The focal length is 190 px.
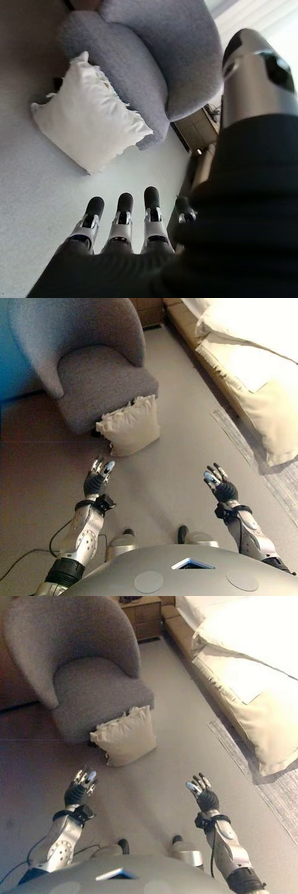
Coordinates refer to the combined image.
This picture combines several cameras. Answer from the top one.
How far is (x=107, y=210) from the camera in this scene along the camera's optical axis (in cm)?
85.2

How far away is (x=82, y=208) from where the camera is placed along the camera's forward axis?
75.6 cm

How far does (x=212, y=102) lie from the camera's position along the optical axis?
6.908 feet

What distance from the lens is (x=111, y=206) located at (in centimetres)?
88.2

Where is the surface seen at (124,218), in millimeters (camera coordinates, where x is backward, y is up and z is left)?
(-126, -46, 17)

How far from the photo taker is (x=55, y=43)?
3.344ft

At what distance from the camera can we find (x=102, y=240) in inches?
30.19

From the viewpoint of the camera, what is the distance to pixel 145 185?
1.150m

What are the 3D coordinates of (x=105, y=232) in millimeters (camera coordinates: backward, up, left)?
(-796, -356, 183)

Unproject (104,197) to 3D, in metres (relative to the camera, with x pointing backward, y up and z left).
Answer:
(-0.866, -0.223, 0.207)

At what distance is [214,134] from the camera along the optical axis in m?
1.903

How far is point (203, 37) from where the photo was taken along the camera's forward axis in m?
1.068
